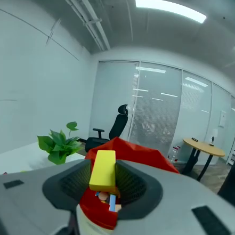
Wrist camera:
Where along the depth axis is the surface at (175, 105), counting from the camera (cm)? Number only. 174.5
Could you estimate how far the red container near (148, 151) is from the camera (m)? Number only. 0.169
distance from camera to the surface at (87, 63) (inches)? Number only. 74.9
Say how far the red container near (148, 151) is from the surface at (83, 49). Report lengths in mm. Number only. 2457
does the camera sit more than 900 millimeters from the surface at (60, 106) yes
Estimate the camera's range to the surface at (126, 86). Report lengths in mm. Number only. 1917
